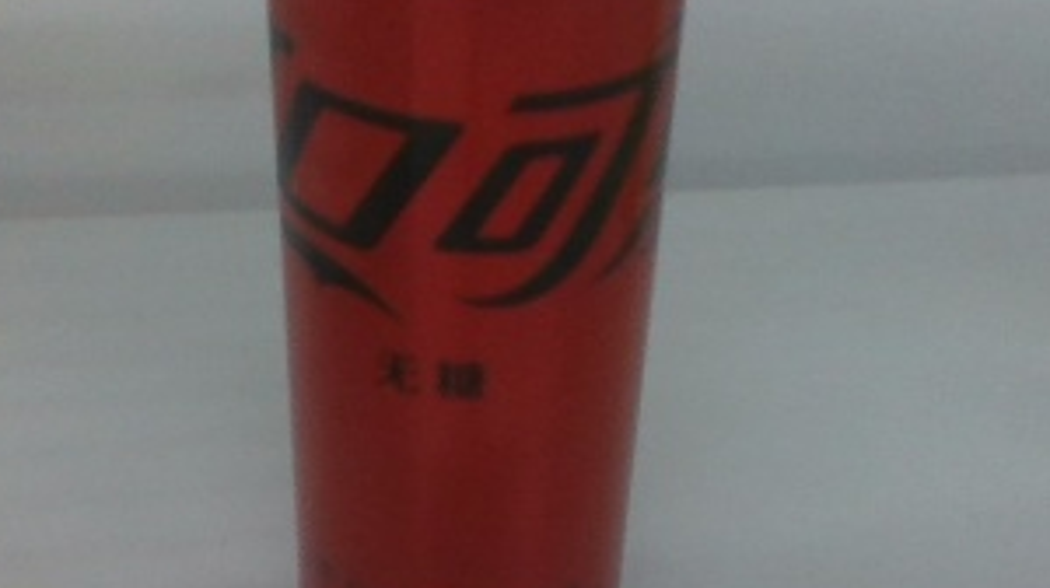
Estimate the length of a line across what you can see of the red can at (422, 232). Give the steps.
Physical size ≈ 5.2 cm
Edge pixels: (285, 232), (656, 232)
Size in the image = 656 - 285 = 371 px
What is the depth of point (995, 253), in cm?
41.0
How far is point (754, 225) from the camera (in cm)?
41.3
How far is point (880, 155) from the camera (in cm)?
49.8
